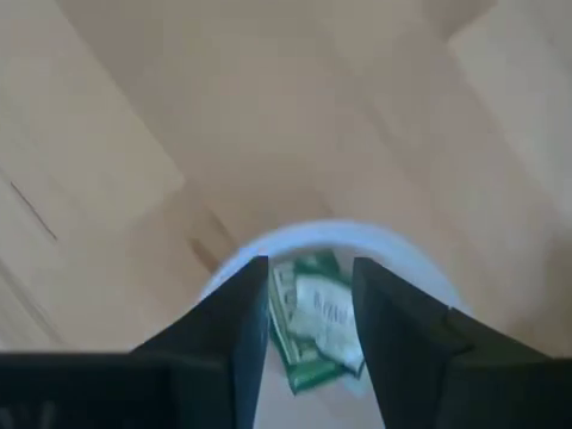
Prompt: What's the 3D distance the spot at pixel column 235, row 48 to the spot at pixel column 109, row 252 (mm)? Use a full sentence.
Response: The spot at pixel column 109, row 252 lies at a distance from the spot at pixel column 235, row 48 of about 116 millimetres.

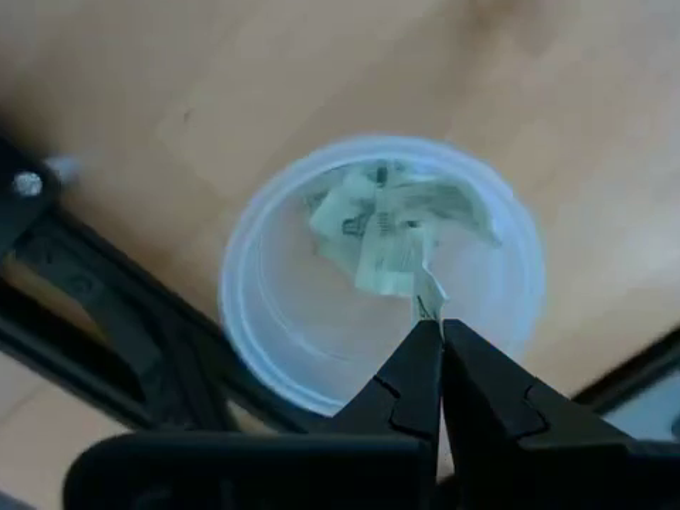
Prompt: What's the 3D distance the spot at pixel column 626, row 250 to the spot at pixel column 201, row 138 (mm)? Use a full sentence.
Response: The spot at pixel column 201, row 138 lies at a distance from the spot at pixel column 626, row 250 of about 230 millimetres.

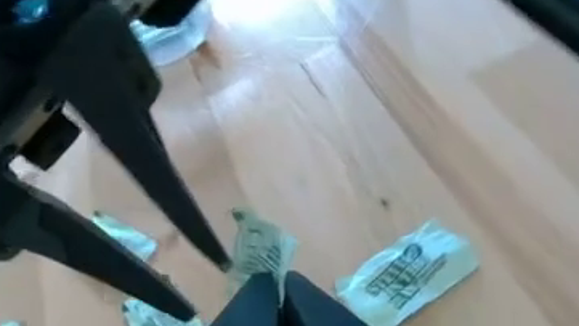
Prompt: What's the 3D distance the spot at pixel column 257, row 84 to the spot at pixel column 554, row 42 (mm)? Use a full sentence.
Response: The spot at pixel column 554, row 42 lies at a distance from the spot at pixel column 257, row 84 of about 173 millimetres.

